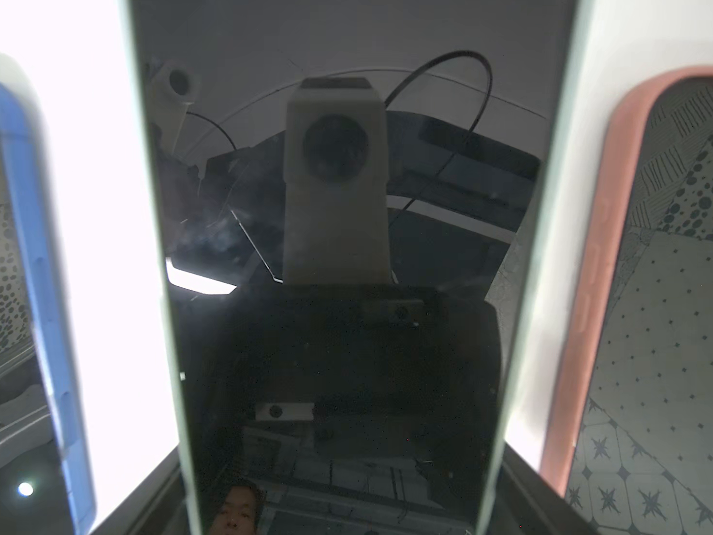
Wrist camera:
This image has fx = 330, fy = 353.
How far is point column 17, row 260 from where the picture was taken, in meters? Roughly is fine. 0.09 m
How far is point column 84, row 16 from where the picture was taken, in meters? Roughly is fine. 0.08 m
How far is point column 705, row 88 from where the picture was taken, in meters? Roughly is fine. 0.09 m
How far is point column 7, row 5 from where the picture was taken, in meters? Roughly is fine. 0.08 m
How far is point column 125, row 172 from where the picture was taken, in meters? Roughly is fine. 0.09 m
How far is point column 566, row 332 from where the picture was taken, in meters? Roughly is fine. 0.11 m
